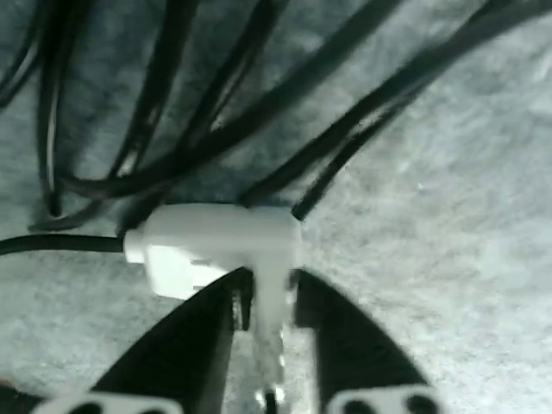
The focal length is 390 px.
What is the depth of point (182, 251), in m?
0.125
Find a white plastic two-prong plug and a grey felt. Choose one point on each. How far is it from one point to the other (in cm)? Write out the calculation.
White plastic two-prong plug: at (188, 245), depth ≈ 12.3 cm
Grey felt: at (432, 228), depth ≈ 12.2 cm
Difference across the image ≈ 7.7 cm
Depth difference = 12.3 - 12.2 = 0.1 cm
Total distance = √(difference across the image² + depth difference²) = √(7.7² + 0.1²) = 7.7 cm
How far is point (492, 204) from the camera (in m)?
0.115
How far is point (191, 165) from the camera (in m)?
0.107
